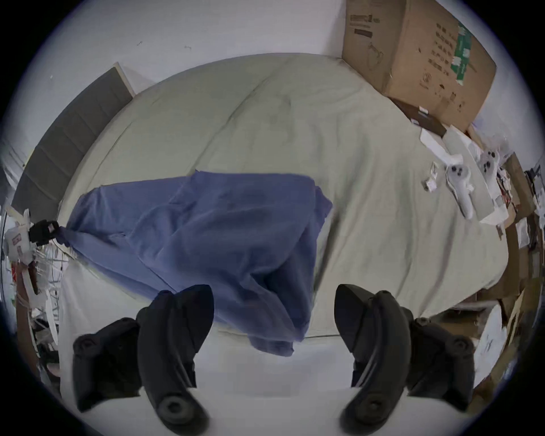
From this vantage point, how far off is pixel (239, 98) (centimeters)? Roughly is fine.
33
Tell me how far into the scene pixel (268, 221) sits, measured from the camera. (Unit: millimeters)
213
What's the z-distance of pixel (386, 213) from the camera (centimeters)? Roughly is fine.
19
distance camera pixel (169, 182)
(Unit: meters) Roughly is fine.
0.25
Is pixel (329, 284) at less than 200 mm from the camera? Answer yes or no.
Yes.
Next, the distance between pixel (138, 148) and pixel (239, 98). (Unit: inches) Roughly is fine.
12
